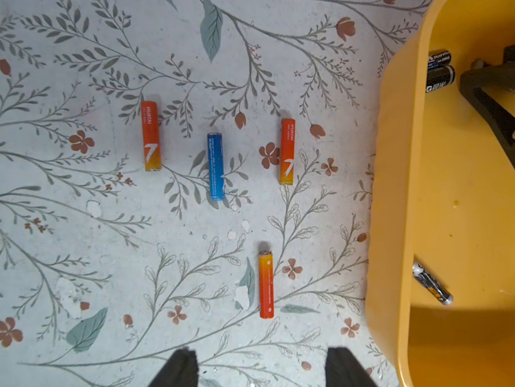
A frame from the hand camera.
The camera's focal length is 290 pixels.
- how much do we shift the wrist sideways to center the fingers on the black battery at (x=441, y=75)
[cm] Roughly is fine. Tell me briefly.
- Around 13 centimeters right.
- How far do I shift left or right to line up with the blue battery at (x=216, y=139) in cm? Roughly is fine. Tell me briefly.
- 4 centimeters left, approximately.
- Is the gripper's aim off the small orange battery at (x=264, y=261) by no more than 2 centimeters? True or false?
- false
- Tell me the along-axis distance from the gripper's tips to the blue battery at (x=216, y=139). [cm] Roughly is fine. Tell me briefly.
- Close to 13 centimeters.
